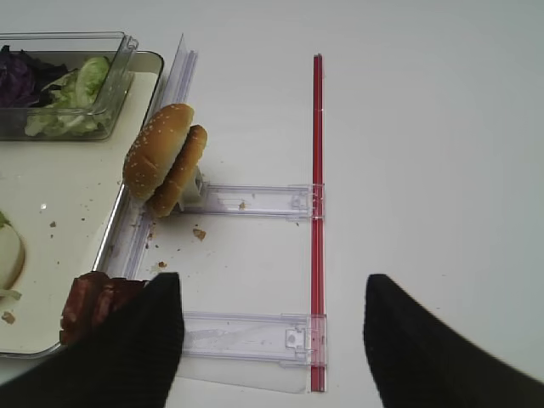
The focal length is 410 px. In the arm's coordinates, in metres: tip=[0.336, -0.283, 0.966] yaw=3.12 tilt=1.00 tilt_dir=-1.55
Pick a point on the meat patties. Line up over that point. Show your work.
Meat patties: at (86, 299)
Going straight down, the gripper lands: below the picture
Error right in the picture: about -0.141 m
Error up in the picture: about 0.067 m
Picture right, in the arm's axes = (cos(yaw), sin(yaw)) = (cos(3.12), sin(3.12)) = (-1.000, 0.022)
Picture up, in the arm's axes = (-sin(yaw), cos(yaw)) = (-0.022, -1.000)
Move = error right * picture right + error up * picture up = -0.141 * (-1.000, 0.022) + 0.067 * (-0.022, -1.000) = (0.140, -0.070) m
Goal = tip + move = (0.336, -0.283) + (0.140, -0.070) = (0.476, -0.353) m
Length of the move = sqrt(0.140^2 + (-0.070)^2) = 0.157 m
Already lined up (within 0.02 m)? 0.157 >= 0.02, so no
